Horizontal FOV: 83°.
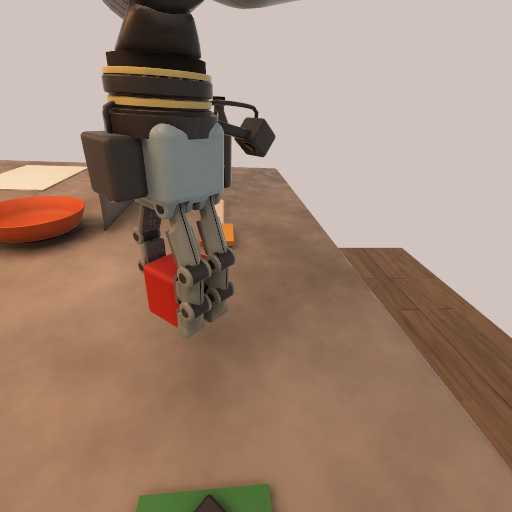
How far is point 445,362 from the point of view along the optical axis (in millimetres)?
1543

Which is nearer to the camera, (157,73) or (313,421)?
(157,73)

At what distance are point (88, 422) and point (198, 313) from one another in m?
0.149

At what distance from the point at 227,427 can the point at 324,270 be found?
1.014ft

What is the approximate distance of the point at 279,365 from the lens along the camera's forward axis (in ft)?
1.012

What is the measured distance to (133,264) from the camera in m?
0.479

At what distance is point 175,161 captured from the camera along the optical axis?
16.3 centimetres

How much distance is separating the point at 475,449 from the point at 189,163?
32.1 centimetres

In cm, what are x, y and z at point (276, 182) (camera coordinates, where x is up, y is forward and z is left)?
(26.5, 102.9, -7.4)

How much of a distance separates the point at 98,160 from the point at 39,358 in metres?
0.256

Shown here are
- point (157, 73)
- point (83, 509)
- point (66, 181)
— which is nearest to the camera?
point (157, 73)

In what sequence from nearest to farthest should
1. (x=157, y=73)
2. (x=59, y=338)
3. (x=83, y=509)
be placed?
1. (x=157, y=73)
2. (x=83, y=509)
3. (x=59, y=338)

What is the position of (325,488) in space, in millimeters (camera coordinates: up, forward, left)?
(-172, 211, -51)

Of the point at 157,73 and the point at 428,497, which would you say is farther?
the point at 428,497

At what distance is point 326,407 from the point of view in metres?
0.268

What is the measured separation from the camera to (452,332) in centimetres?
175.7

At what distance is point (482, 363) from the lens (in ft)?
5.083

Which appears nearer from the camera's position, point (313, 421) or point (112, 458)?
point (112, 458)

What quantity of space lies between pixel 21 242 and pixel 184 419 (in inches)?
19.41

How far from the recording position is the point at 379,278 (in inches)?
89.71

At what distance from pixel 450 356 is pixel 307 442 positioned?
174.2 centimetres

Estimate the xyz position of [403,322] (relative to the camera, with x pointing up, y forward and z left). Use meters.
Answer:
(-0.423, 1.818, -0.939)

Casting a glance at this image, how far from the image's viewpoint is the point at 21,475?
0.686ft
